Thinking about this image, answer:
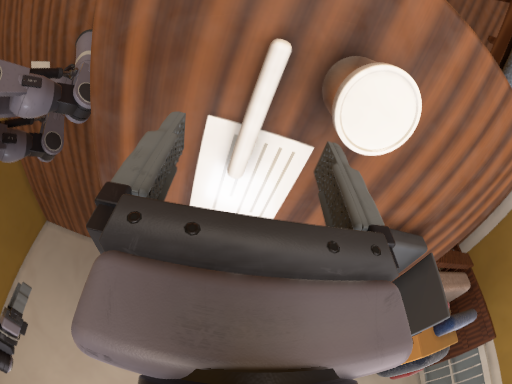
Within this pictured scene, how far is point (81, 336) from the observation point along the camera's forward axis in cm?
3.2

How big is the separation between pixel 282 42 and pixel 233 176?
0.556 ft

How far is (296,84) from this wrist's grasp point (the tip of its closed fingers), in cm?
12.6

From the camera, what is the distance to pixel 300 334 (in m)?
0.045

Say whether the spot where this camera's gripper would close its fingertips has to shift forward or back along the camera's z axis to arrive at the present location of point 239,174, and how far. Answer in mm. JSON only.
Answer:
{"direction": "forward", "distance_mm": 136}

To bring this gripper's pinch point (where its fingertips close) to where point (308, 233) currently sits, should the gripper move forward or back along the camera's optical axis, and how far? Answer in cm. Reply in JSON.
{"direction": "back", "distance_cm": 8.0}

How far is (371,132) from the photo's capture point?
0.633 ft

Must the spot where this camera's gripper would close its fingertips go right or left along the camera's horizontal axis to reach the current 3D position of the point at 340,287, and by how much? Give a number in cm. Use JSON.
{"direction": "right", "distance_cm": 2.4}

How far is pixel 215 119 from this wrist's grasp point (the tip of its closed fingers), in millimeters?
129

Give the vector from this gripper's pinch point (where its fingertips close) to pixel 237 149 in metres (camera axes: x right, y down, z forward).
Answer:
(-0.021, -0.017, 0.113)

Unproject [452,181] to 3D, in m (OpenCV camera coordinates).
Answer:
(0.369, -0.020, 0.314)

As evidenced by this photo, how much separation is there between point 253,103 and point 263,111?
1.4 cm

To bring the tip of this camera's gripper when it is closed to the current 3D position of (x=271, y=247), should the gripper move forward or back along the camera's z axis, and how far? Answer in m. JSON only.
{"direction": "back", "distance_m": 0.087}

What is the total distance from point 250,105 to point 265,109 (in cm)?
1.6

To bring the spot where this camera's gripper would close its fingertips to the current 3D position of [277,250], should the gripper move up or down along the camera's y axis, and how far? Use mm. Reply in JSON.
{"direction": "down", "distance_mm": 49}

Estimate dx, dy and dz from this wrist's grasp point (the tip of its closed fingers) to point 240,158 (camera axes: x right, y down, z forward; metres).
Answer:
(-0.018, -0.007, 0.119)

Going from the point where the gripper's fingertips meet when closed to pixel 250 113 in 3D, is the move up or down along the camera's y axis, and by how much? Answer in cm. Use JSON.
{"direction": "up", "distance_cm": 5.1}

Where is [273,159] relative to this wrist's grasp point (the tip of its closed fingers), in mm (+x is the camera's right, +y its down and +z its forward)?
(24, -10, 146)

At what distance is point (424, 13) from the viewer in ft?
0.490

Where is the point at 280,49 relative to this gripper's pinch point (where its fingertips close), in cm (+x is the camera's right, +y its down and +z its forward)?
(2.4, -10.2, 3.6)
